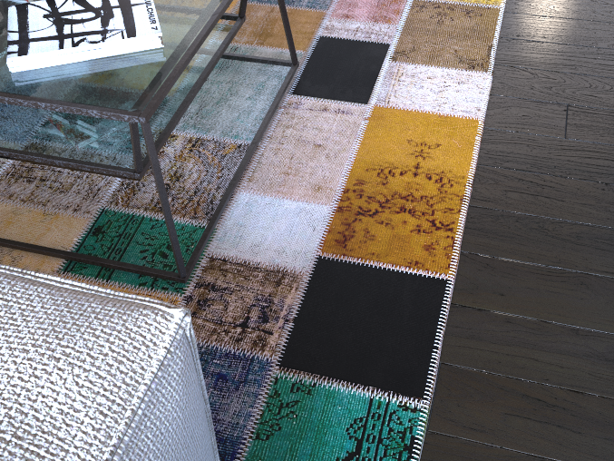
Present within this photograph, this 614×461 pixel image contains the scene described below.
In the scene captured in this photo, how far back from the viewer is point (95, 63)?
5.16 ft

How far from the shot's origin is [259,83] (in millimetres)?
2209

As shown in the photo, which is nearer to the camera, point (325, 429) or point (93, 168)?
point (325, 429)

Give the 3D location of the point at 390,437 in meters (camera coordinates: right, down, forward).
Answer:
(0.14, 0.36, 1.42)

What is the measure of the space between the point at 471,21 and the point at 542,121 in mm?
506

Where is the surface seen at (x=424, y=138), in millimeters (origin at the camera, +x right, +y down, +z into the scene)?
(294, -231, 2013)

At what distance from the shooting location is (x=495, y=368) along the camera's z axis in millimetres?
1524

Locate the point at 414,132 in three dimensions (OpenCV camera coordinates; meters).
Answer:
(0.27, -0.25, 2.03)

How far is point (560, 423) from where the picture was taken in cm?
144

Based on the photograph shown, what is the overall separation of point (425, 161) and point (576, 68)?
61cm

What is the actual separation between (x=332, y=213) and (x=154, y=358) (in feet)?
3.57

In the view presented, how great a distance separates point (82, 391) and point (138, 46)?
102 cm

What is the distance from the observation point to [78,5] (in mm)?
1682

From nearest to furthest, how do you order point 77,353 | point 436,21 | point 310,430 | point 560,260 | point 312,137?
point 77,353, point 310,430, point 560,260, point 312,137, point 436,21

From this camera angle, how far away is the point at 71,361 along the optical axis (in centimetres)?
74

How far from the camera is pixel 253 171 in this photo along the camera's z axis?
76.3 inches

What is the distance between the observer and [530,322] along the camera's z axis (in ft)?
5.25

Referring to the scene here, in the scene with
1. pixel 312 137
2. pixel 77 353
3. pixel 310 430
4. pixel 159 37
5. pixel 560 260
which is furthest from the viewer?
pixel 312 137

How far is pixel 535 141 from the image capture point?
2006 mm

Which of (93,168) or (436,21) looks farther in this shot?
(436,21)

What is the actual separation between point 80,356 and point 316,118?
1.42 m

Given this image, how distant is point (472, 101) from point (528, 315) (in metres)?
0.72

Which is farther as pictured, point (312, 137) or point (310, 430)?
point (312, 137)
